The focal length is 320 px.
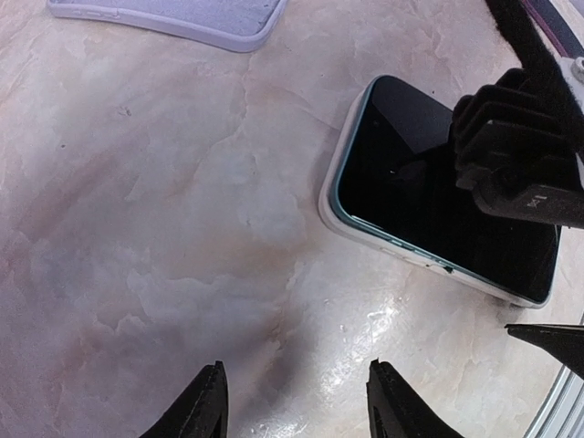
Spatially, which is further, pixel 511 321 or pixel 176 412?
pixel 511 321

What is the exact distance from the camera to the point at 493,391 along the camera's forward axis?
0.456 ft

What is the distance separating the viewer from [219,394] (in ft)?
0.29

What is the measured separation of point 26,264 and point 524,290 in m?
0.25

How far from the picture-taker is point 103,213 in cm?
12.5

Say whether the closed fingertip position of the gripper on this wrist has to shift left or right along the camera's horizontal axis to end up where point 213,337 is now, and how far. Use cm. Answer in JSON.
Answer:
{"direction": "left", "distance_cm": 3.4}

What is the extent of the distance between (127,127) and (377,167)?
0.12 meters

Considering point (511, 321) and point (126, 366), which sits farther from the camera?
point (511, 321)

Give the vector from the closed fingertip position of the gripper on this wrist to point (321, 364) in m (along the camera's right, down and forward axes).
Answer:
(0.011, 0.011, 0.034)

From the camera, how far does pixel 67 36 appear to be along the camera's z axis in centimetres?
13.6

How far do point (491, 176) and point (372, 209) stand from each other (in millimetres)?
64

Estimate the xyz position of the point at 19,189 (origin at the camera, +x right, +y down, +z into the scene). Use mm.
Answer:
(-134, -15, 118)

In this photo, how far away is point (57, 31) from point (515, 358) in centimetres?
33.6

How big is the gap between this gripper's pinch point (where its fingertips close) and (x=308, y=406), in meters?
0.04

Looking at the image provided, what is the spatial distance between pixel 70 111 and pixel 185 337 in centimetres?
12.3

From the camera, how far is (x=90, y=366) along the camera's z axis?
111 mm

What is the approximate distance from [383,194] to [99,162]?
0.13 meters

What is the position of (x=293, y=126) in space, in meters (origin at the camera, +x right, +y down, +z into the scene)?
(0.000, -0.043, 0.146)

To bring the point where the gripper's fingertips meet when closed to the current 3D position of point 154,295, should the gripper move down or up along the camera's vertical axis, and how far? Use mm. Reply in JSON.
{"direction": "up", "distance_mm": 19}

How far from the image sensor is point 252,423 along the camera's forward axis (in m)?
0.12

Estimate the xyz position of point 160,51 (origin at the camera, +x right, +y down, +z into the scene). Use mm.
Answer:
(-69, -88, 143)

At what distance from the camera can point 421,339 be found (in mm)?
137

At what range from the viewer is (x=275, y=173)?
0.14 meters

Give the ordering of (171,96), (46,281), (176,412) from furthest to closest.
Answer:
(171,96)
(46,281)
(176,412)

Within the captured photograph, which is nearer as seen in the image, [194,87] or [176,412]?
[176,412]

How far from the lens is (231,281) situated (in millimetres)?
129

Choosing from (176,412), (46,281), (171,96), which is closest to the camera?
(176,412)
